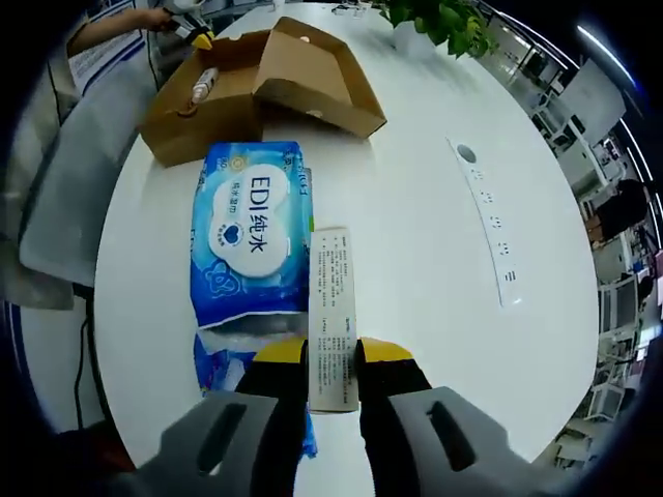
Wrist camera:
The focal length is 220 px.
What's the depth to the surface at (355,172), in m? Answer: about 0.255 m
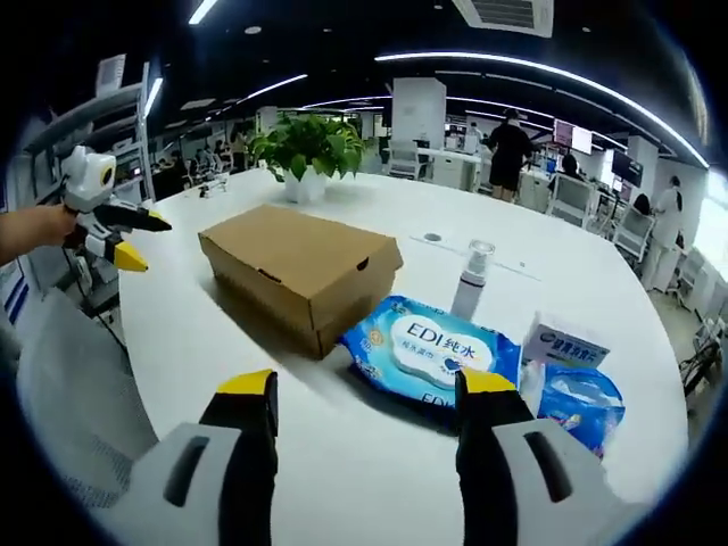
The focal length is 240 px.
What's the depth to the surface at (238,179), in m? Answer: about 1.345 m
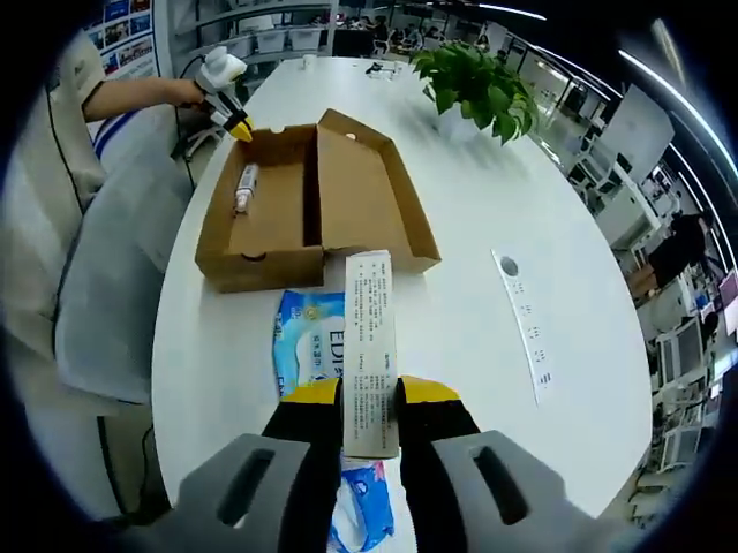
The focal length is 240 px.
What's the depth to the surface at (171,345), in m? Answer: about 0.246 m
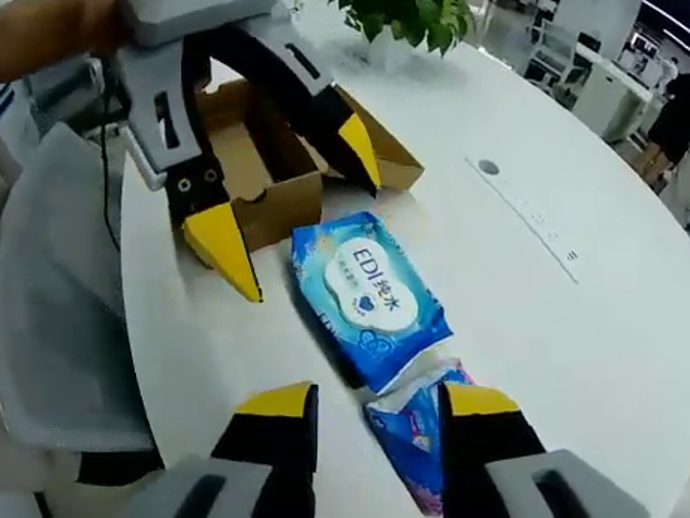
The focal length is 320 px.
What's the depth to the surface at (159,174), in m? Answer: about 0.110 m
